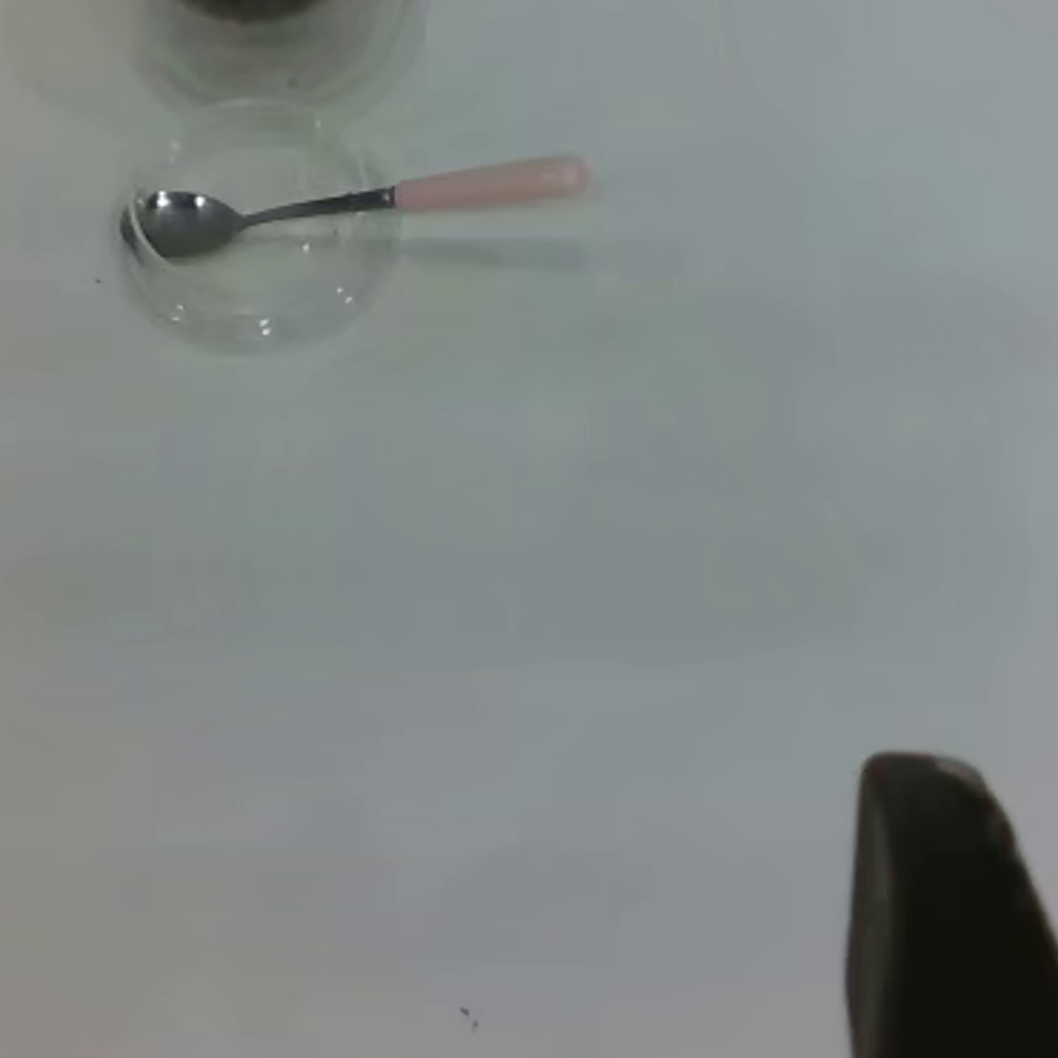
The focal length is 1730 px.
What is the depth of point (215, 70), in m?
0.578
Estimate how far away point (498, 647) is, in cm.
49.1
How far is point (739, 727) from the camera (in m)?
0.481
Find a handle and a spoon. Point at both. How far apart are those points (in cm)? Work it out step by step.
Handle: pixel (539, 178), depth ≈ 56.1 cm
Spoon: pixel (184, 227), depth ≈ 55.2 cm
Gap across the image ≈ 11.4 cm
Depth gap = 56.1 - 55.2 = 0.9 cm
Total distance = √(gap across the image² + depth gap²) = √(11.4² + 0.9²) = 11.4 cm
